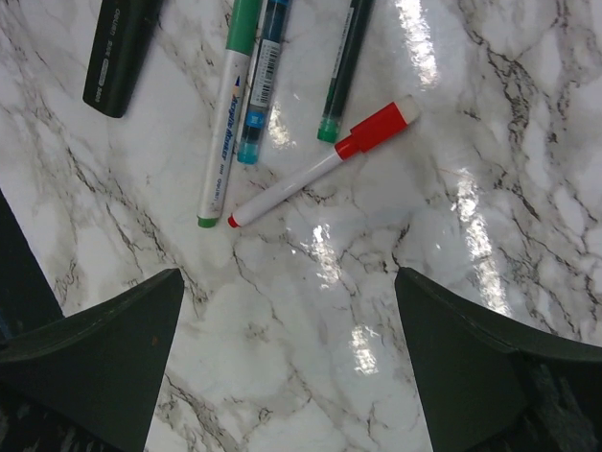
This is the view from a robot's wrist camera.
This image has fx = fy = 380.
Operator: Guess how far the point at (x=497, y=353) is from the lens. Use cm.
Robot: 7.1
Operator: How far back from the lens is the point at (x=324, y=302) in cm?
Robot: 21.3
Operator: I want to know how far the point at (x=181, y=117) is from the camera. Use cm.
Robot: 20.4
Operator: Which object lies further away from the lens, the point at (x=187, y=298) or the point at (x=83, y=397)?
Robot: point at (x=187, y=298)
